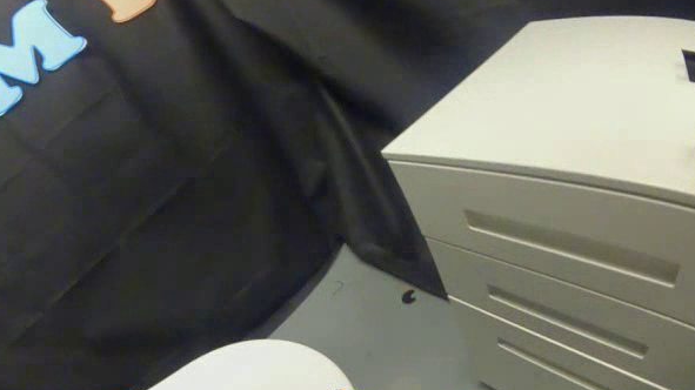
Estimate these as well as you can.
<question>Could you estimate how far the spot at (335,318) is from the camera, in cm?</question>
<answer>Somewhere near 105.6 cm.</answer>
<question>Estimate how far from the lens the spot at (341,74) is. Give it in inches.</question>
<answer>Maybe 37.6 in.</answer>
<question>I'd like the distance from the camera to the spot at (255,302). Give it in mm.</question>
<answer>It's 1167 mm away.</answer>
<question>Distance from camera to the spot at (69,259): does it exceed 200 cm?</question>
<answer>Nope</answer>
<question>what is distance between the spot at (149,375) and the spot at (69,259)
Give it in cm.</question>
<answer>It's about 48.4 cm.</answer>
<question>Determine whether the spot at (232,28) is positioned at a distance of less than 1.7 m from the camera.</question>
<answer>Yep</answer>
